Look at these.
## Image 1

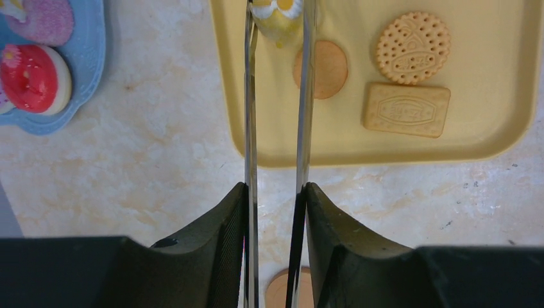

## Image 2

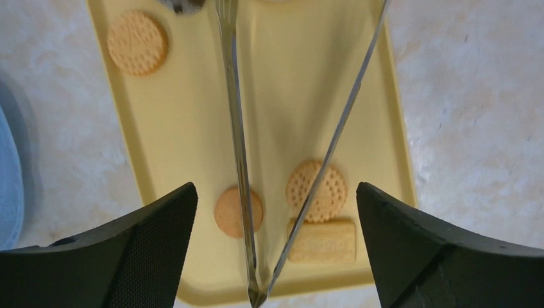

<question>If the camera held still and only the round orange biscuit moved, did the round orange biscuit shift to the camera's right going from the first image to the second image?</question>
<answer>no</answer>
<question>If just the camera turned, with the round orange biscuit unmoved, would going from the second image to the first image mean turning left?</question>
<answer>yes</answer>
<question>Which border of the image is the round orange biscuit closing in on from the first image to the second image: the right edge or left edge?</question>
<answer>left edge</answer>
